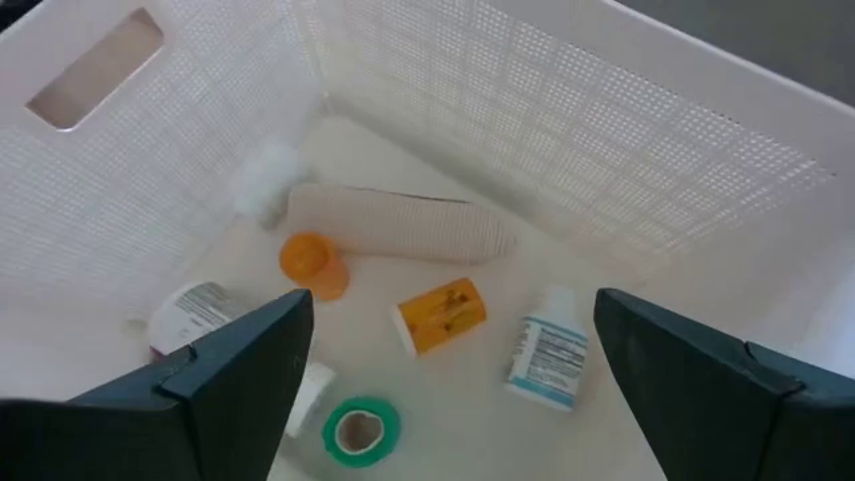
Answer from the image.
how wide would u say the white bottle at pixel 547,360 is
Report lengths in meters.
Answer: 0.05 meters
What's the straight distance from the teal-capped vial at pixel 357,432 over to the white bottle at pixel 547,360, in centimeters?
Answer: 15 centimeters
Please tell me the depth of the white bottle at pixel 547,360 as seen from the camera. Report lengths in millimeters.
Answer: 322 millimeters
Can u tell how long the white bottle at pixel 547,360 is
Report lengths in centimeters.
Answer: 9 centimeters
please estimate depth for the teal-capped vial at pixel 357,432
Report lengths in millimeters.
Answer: 312 millimeters
